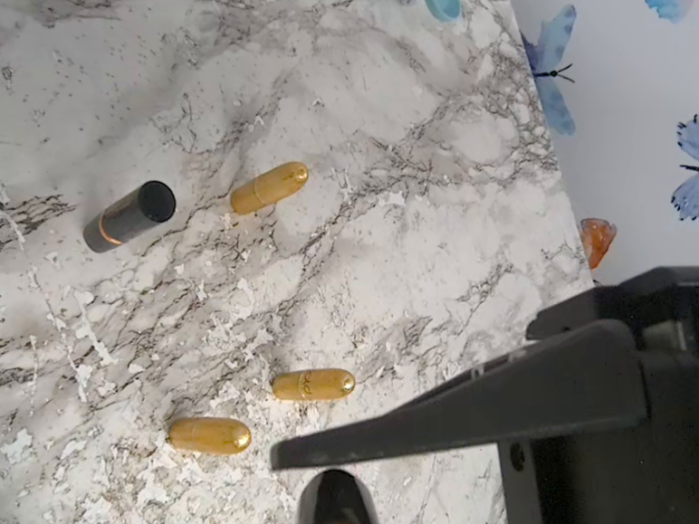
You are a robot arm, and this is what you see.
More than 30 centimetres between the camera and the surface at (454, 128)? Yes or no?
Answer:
yes
